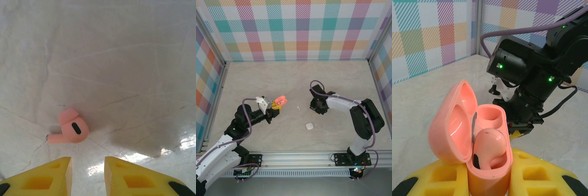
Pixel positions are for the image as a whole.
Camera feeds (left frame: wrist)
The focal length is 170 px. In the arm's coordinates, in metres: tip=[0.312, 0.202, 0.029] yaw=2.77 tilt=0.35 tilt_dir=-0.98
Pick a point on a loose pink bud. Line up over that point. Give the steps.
Loose pink bud: pixel (69, 129)
Where the gripper would land: (95, 149)
Offset right in the picture ≈ -0.013 m
Offset up in the picture ≈ 0.016 m
Picture right, in the arm's axes = (cos(yaw), sin(yaw)) = (cos(2.77), sin(2.77)) = (-0.932, 0.363)
Picture up, in the arm's axes = (-sin(yaw), cos(yaw)) = (-0.363, -0.932)
Move = offset right · picture right + offset up · picture up = -0.013 · (-0.932, 0.363) + 0.016 · (-0.363, -0.932) = (0.006, -0.020) m
New position = tip + move = (0.312, 0.202) + (0.006, -0.020) = (0.318, 0.182) m
Length of the move = √(0.006² + (-0.020)²) = 0.021 m
Lined up before the move (within 0.02 m)? 0.021 ≥ 0.02, so no
